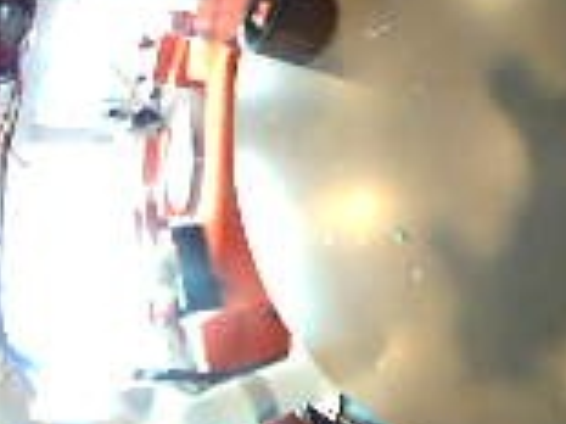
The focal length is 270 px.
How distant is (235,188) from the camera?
1.031 m

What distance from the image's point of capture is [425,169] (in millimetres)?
226

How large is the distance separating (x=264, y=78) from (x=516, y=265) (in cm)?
46.6

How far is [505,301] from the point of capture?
0.573ft

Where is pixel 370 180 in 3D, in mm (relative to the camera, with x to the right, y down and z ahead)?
(93, -32, 283)

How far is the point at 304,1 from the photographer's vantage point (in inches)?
10.58

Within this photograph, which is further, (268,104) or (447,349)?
(268,104)

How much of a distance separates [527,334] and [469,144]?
6.67 inches

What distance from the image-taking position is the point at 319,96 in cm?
34.0

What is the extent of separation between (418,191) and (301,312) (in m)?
0.271

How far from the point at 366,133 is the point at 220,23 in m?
0.208

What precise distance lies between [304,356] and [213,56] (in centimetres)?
185.8

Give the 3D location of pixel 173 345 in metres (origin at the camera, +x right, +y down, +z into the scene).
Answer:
(-2.034, 2.423, 4.755)

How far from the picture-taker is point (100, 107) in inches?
167.62

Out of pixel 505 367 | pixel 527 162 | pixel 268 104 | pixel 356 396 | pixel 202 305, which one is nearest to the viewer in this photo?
pixel 527 162

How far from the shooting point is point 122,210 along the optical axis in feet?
16.084

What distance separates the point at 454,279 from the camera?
21.3 cm

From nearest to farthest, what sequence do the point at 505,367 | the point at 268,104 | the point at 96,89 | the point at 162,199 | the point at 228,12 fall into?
the point at 505,367
the point at 228,12
the point at 268,104
the point at 162,199
the point at 96,89

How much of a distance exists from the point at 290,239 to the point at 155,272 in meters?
1.062

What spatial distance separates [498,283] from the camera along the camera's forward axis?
17.9 cm

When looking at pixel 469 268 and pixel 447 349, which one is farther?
pixel 447 349

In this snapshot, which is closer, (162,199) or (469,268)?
(469,268)

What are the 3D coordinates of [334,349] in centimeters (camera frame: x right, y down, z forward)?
(6.3, 19.3, 36.4)
